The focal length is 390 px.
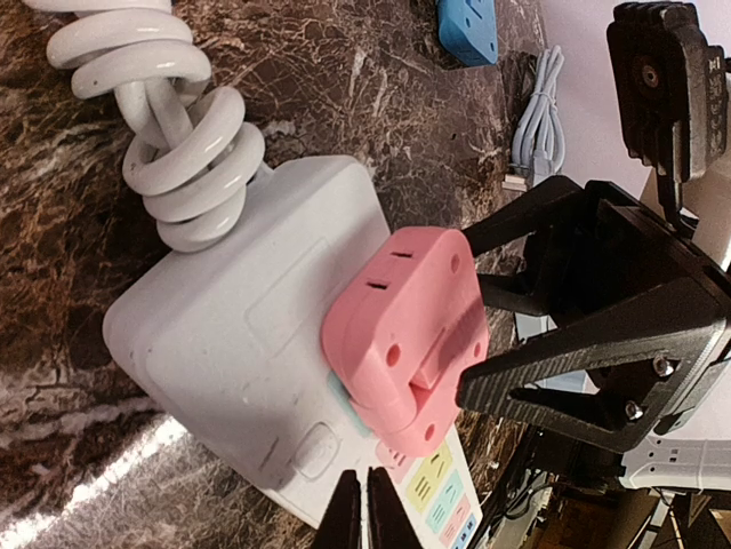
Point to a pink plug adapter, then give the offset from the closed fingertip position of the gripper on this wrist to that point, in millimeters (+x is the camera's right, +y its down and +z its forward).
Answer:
(404, 332), offset (10, -40, 4)

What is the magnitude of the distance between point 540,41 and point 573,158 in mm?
187

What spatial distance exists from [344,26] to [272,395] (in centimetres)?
13.2

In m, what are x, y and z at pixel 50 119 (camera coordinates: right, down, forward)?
(-0.069, -0.035, 0.065)

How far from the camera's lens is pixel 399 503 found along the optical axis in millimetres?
73

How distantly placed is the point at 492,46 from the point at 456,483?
259 mm

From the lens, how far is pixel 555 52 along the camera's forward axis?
0.990 feet

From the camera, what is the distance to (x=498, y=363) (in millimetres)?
99

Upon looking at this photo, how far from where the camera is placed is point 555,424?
0.363 feet

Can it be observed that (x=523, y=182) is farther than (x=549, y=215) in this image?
Yes

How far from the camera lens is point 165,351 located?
0.217 feet

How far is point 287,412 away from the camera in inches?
3.61

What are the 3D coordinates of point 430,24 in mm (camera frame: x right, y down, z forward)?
(39, -132, 176)

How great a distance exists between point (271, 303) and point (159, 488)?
0.071 m

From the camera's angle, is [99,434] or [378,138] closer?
[99,434]

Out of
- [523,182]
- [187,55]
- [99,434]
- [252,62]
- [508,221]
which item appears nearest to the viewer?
[187,55]

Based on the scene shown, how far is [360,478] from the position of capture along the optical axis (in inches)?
4.79

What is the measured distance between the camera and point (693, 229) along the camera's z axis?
117 millimetres
